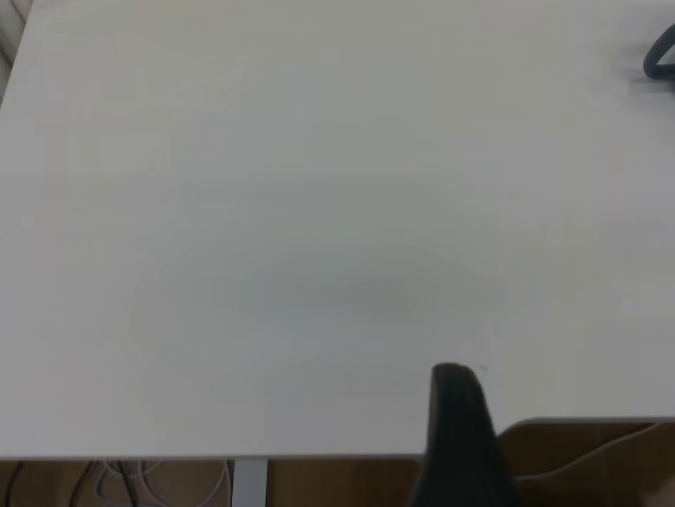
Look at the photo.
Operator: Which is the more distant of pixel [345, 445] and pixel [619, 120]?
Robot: pixel [619, 120]
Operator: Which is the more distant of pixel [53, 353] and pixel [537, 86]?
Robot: pixel [537, 86]
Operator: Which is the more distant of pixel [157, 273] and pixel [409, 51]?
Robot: pixel [409, 51]
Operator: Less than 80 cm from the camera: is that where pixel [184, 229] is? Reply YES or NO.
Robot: YES
